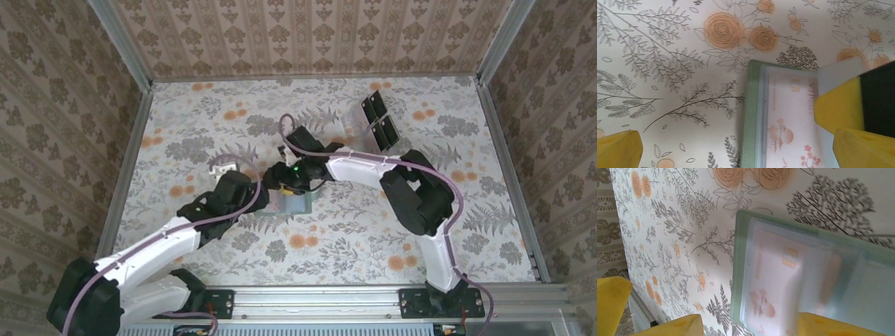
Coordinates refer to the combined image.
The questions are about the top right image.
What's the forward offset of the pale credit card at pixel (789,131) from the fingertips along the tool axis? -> ~2.4 inches
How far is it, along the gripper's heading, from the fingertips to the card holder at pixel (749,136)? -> ~2.1 inches
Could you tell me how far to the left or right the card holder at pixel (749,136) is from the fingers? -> 0.4 inches to the right
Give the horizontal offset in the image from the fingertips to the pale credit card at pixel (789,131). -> 1.8 inches to the right
